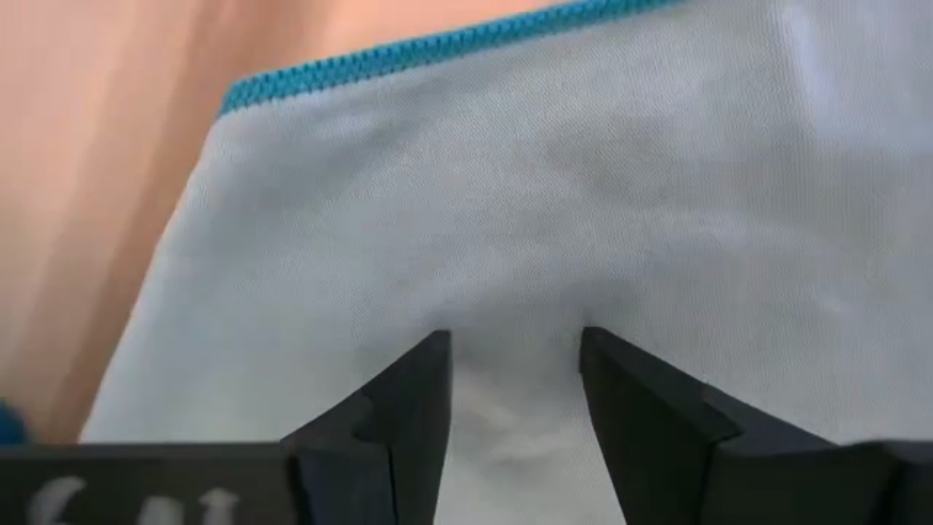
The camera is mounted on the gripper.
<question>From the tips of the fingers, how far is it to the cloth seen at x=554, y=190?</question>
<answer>3.7 cm.</answer>
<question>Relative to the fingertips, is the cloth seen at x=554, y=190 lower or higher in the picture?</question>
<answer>Higher.</answer>
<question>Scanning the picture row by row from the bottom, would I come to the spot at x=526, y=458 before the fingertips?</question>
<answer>Yes.</answer>
